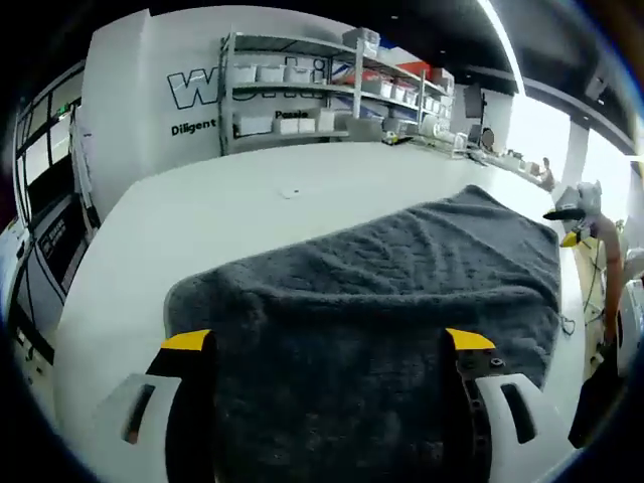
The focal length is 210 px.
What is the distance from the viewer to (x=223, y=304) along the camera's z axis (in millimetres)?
168

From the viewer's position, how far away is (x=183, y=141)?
181.4 centimetres

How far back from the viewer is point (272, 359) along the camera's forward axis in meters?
0.135

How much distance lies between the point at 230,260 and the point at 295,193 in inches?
8.79

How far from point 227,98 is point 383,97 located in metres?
2.158

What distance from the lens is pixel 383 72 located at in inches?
107.02

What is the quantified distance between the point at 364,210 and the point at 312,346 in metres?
0.267

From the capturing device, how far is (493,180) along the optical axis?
76.1cm

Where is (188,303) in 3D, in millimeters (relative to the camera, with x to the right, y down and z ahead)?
(-132, 60, 167)

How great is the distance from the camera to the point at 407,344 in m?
0.147

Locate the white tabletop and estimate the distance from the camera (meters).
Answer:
(201, 221), 0.319 meters

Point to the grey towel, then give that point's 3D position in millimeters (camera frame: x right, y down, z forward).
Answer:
[403,292], at (75, 51, 195)

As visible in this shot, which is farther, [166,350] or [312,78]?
[312,78]

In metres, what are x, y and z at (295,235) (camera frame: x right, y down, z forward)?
(-0.042, -0.006, 0.289)

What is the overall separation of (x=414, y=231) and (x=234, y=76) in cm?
222.5

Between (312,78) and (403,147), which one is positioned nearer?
(403,147)

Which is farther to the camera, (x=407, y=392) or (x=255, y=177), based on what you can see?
(x=255, y=177)

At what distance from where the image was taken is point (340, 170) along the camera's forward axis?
590 mm

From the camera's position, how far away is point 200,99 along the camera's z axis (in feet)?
5.543
